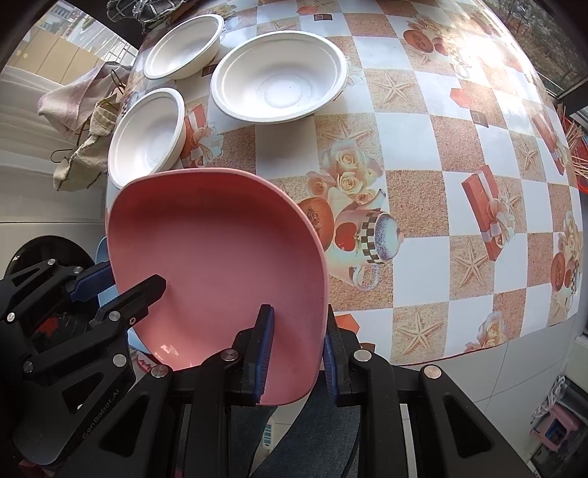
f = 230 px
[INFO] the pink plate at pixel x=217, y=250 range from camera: 4.9 inches
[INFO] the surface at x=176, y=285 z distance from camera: 5.2 inches
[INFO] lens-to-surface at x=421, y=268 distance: 7.6 inches
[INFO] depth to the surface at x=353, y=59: 8.0 inches
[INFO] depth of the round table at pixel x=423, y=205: 7.6 inches
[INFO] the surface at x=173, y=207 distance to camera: 4.7 inches
